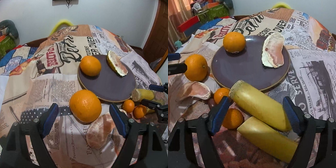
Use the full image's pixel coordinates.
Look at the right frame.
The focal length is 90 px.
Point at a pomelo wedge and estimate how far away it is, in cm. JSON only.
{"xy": [273, 55], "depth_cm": 20.4}
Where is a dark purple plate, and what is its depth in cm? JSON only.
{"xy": [246, 75], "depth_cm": 19.5}
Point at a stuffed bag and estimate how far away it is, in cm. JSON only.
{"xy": [211, 11], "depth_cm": 105.1}
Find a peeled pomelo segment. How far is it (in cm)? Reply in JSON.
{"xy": [196, 90], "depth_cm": 14.5}
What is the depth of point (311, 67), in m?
0.197
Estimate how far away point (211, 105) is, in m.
0.138
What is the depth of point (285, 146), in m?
0.085
